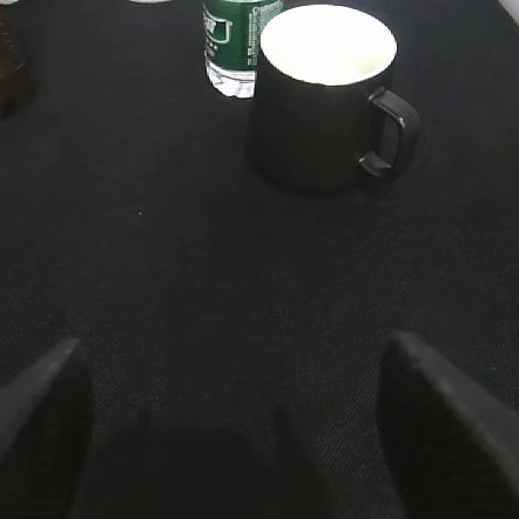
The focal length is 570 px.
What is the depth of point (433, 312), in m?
0.303
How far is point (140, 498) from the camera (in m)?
0.251
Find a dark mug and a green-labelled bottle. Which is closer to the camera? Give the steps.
Dark mug: pixel (324, 100), depth ≈ 30.4 cm
Green-labelled bottle: pixel (236, 41), depth ≈ 38.0 cm
Depths: 30.4 < 38.0
Closer: dark mug
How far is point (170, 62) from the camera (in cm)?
43.2
